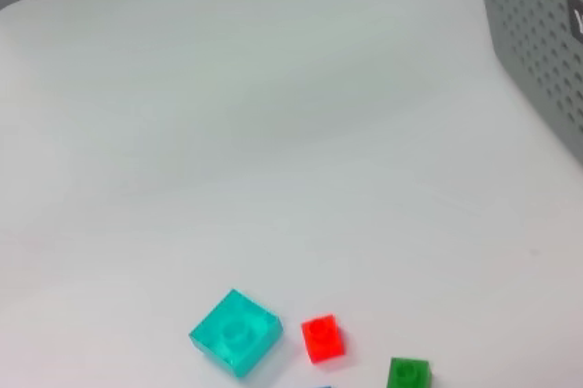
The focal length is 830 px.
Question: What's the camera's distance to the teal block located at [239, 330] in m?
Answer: 0.383 m

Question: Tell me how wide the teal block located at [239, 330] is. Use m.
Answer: 0.033 m

